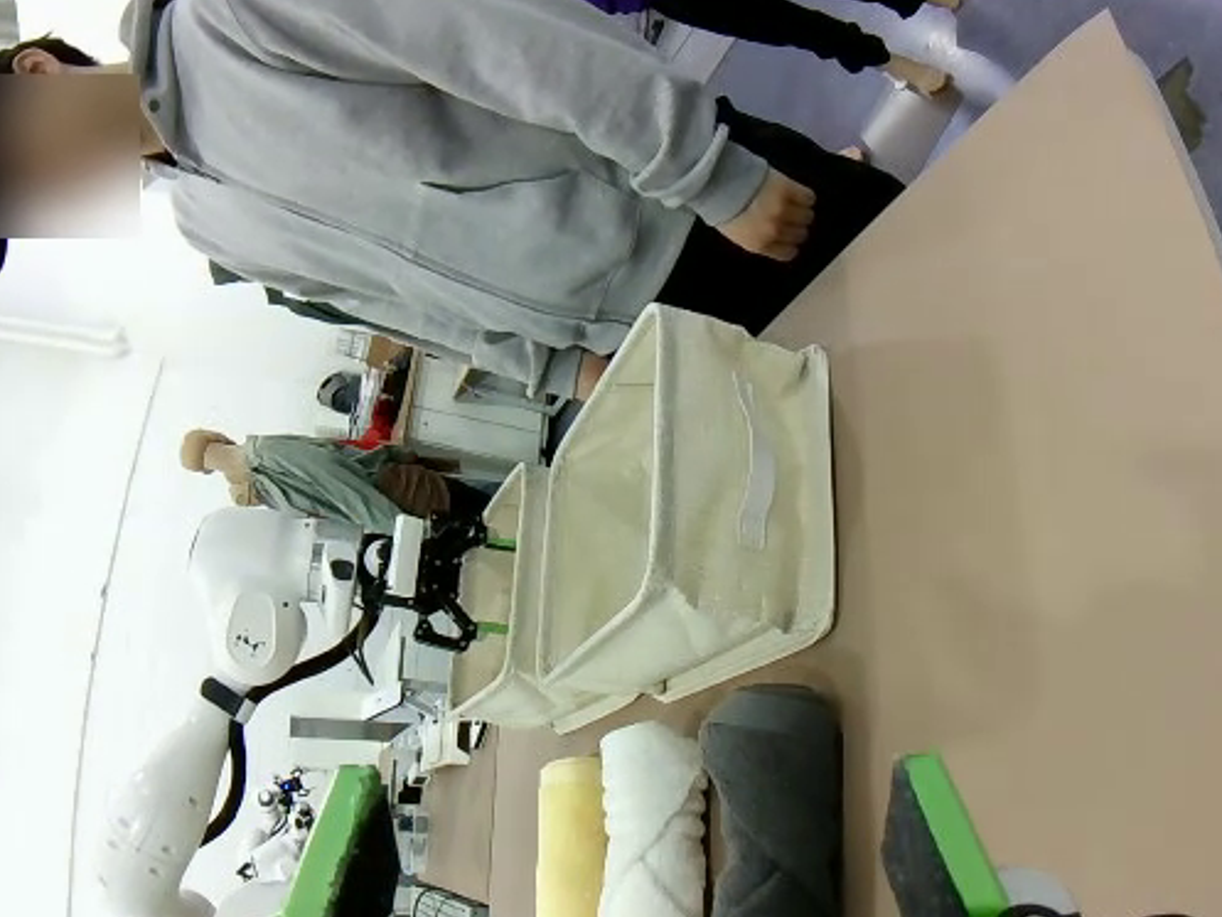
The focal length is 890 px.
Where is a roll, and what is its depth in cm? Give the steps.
Pixel: (657, 866)
Edges: (606, 865), (704, 867)
Apparent size = √((704 − 606)² + (867 − 865)²) = 98 px
Physical size ≈ 7.3 cm
Depth = focal length × physical size ÷ apparent size = 890 × 7.3 ÷ 98 = 66.3 cm
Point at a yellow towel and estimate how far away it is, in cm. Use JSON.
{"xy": [569, 876], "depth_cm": 78.6}
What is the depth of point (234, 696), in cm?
84.4
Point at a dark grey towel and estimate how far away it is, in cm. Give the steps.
Pixel: (770, 741)
Edges: (725, 864), (838, 863)
Apparent size = √((838 − 725)² + (864 − 863)²) = 113 px
Physical size ≈ 6.6 cm
Depth = focal length × physical size ÷ apparent size = 890 × 6.6 ÷ 113 = 52.0 cm
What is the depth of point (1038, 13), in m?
1.596
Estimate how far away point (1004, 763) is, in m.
0.407
